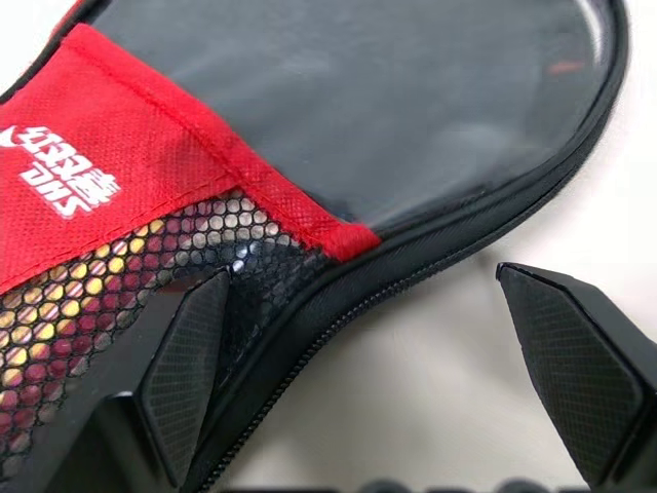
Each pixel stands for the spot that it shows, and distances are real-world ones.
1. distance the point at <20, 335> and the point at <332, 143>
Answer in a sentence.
The distance of the point at <20, 335> from the point at <332, 143> is about 92 millimetres.
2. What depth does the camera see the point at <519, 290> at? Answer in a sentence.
The point at <519, 290> has a depth from the camera of 93 millimetres.
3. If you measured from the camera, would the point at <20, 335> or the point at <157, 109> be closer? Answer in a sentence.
Of the two, the point at <20, 335> and the point at <157, 109>, the one nearest the camera is the point at <20, 335>.
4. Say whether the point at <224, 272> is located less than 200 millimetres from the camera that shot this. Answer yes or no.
yes
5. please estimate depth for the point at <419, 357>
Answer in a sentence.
The depth of the point at <419, 357> is 107 millimetres.
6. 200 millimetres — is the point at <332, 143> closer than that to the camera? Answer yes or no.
yes
